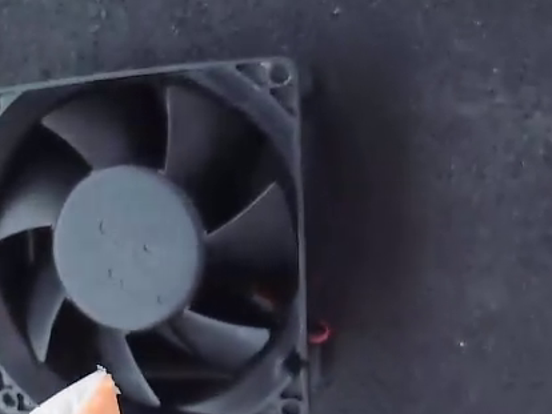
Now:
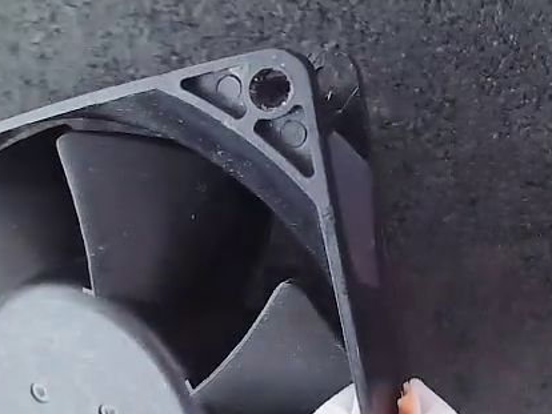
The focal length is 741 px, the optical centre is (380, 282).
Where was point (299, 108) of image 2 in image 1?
[291, 85]
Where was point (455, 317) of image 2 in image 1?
[383, 235]
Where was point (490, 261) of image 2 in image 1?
[407, 195]
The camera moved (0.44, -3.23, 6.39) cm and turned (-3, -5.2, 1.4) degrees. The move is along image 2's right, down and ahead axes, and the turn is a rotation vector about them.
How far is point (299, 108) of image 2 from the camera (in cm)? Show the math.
Same point in image 1: (291, 85)
Lens distortion: too large to triangulate
Depth: about 11.0 cm
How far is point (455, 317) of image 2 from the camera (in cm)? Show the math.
Same point in image 1: (383, 235)
Lens distortion: small
With the camera's turn undone = (383, 235) rotated by (3, 5.2, -1.4) degrees = (449, 195)
Shift in y = 195 - 317 = -122 px
Pixels from centre = 195 - 282 = -87 px
Depth = (focal length * move down - pixels from centre * move ahead) / shift = (741 * (-3.23) - (-87) * 6.39) / (-122) = (-2393.43 - (-555.93)) / (-122) = -1837.5 / (-122) = 15.1 cm
